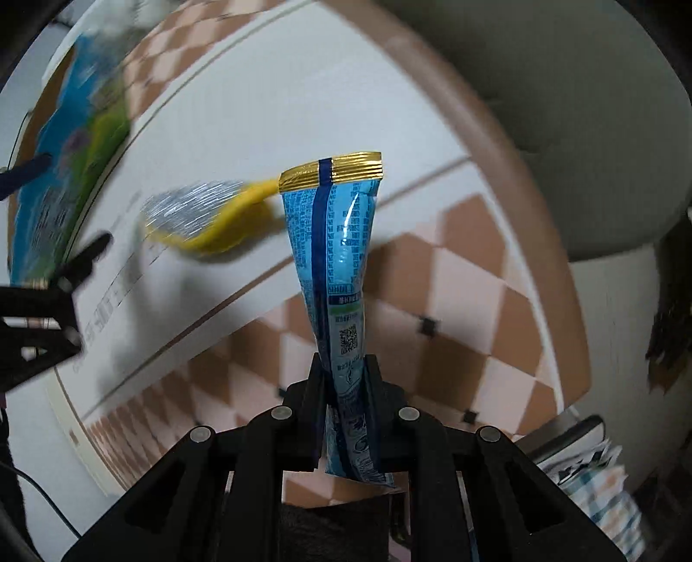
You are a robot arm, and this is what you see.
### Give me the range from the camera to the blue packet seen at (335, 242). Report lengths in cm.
The blue packet seen at (335, 242) sits about 7.6 cm away.

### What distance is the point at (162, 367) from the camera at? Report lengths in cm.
Looks like 20.0 cm.

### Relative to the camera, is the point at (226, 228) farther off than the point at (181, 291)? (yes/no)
no

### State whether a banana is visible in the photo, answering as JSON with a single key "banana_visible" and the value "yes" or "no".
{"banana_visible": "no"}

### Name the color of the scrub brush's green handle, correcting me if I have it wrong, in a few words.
It's yellow, not green.

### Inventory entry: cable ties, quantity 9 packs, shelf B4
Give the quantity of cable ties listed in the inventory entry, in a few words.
9 packs

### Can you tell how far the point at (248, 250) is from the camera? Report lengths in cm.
Its depth is about 16.3 cm.

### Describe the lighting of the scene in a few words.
Dim, with dark edges.

